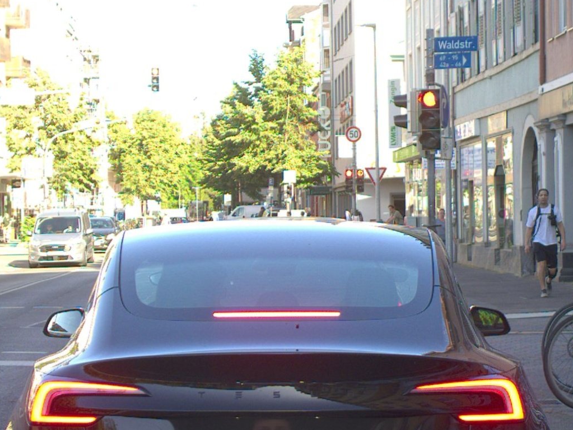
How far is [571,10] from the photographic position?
38906mm

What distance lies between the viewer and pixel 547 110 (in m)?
41.5

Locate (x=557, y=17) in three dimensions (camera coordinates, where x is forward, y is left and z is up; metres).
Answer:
(40.44, -5.70, 4.12)

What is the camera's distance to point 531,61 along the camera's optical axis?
4377 centimetres

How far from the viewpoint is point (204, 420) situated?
18.6ft

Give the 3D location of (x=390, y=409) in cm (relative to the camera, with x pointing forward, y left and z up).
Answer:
(567, -31, -57)

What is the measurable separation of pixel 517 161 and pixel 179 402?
1622 inches

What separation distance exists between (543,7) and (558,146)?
4.26 metres

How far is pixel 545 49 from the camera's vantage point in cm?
4166

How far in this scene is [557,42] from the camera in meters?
39.9

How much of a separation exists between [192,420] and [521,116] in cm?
3969

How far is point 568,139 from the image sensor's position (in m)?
39.1

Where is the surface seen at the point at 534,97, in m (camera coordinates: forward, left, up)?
(43.38, -5.59, 2.62)

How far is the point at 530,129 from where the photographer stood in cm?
4397

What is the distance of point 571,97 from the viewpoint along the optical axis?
38.3 m
